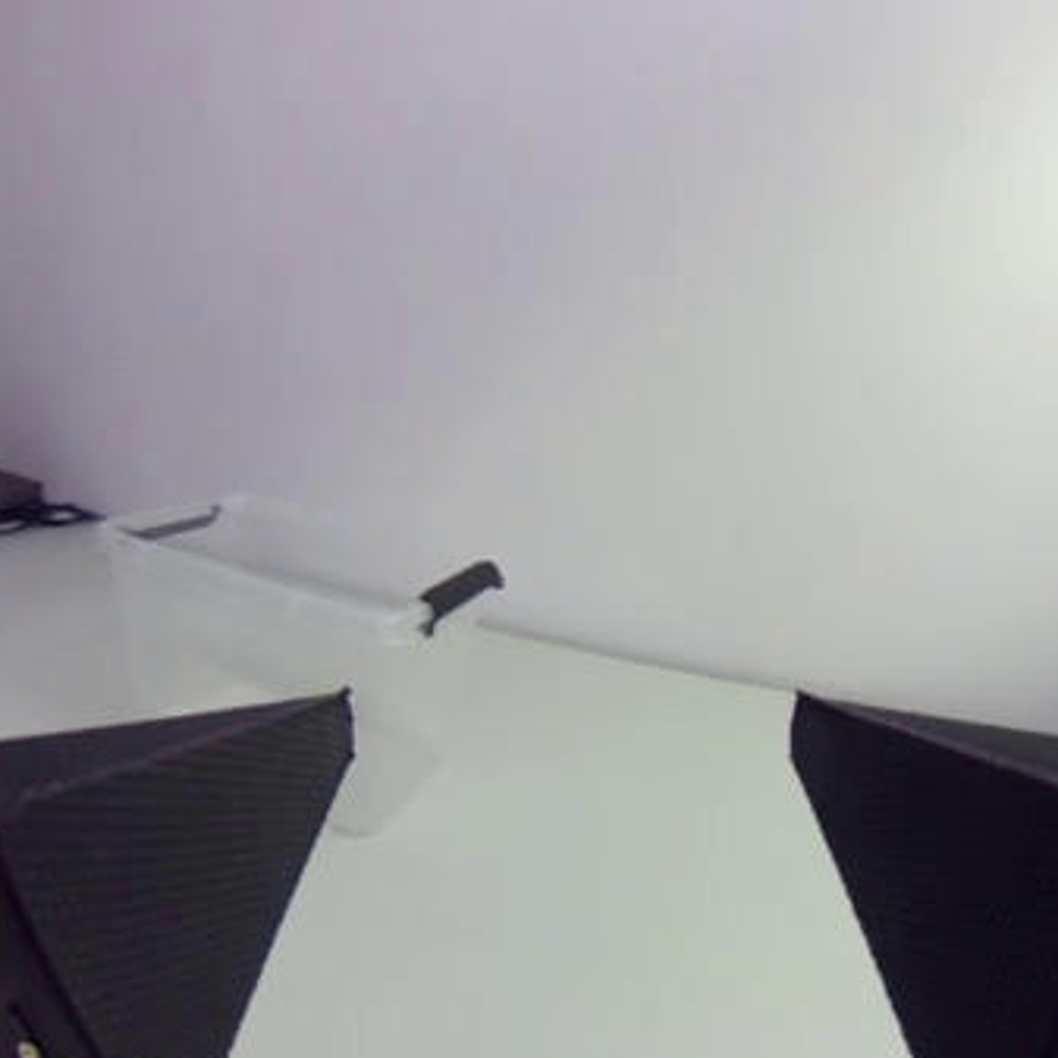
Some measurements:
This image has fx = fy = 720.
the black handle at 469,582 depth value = 47.6 centimeters
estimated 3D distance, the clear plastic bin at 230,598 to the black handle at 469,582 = 16.0 centimeters
